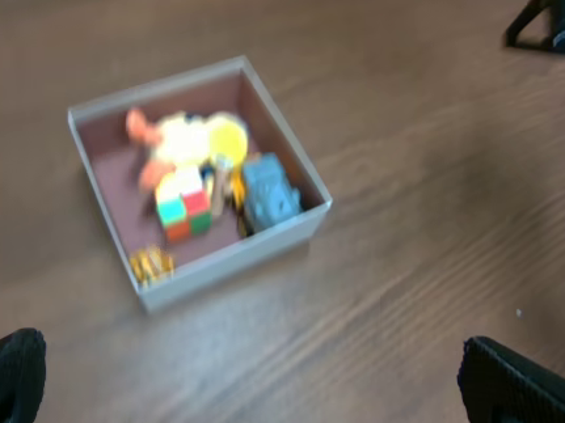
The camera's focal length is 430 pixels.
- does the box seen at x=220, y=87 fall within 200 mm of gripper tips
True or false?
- false
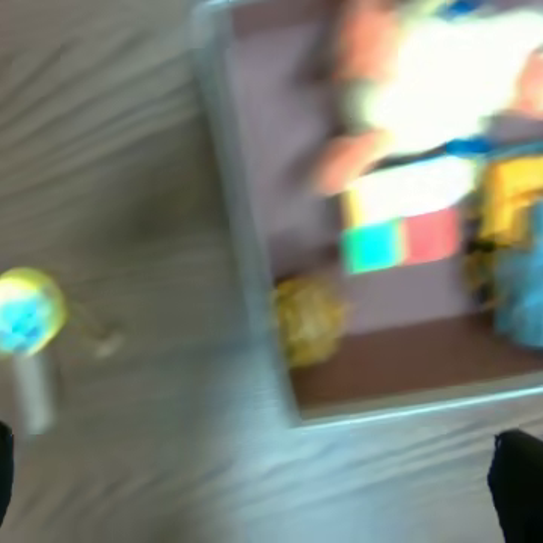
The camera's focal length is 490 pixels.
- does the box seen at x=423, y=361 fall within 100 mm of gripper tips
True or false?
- false
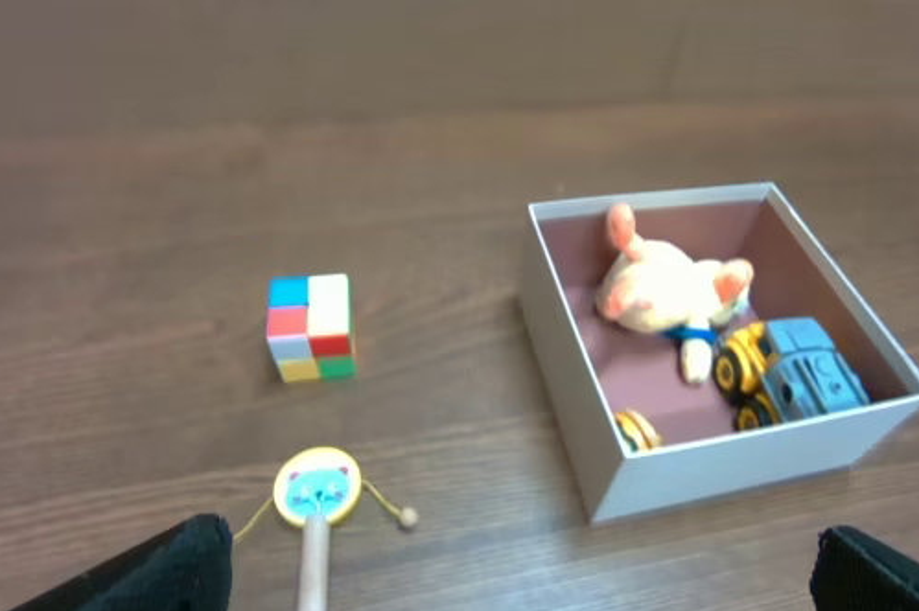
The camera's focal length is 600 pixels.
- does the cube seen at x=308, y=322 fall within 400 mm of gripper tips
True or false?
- true
